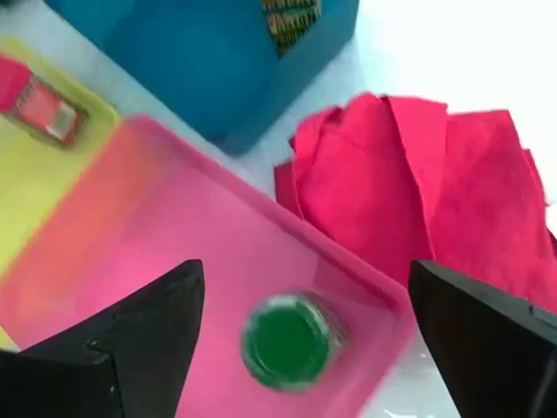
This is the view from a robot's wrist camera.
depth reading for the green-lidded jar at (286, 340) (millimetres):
178
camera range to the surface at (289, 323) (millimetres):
179
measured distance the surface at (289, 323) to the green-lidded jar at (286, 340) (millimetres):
8
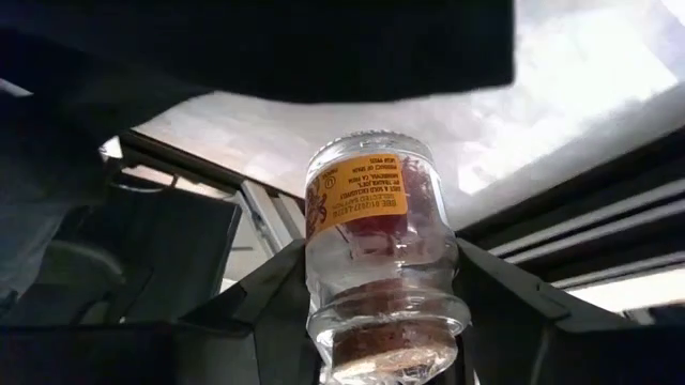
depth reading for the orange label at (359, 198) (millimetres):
87
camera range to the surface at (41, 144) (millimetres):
89
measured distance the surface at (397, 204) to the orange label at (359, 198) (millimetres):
10
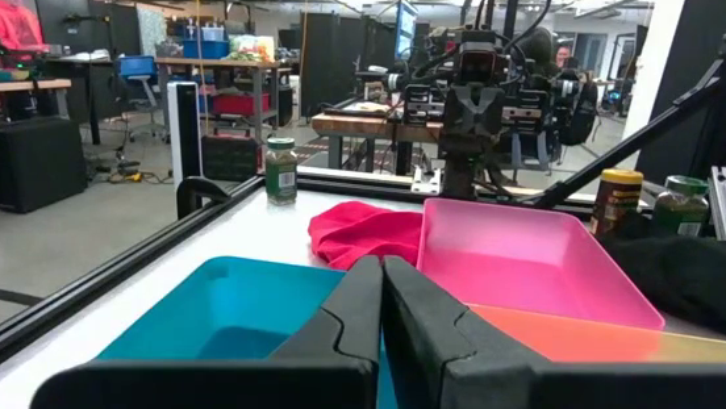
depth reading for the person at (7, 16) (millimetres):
3141
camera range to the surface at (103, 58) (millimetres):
3712
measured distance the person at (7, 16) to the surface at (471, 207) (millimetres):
4140
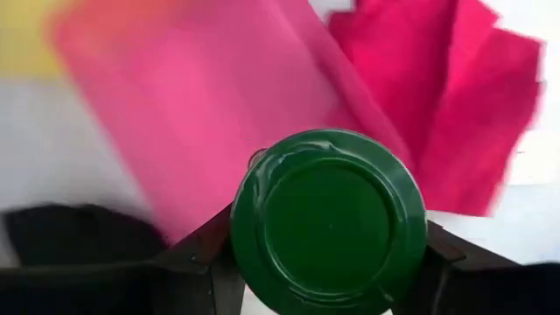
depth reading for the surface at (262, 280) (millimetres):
67
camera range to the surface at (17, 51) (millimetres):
287
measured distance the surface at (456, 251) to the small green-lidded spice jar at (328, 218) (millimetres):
29
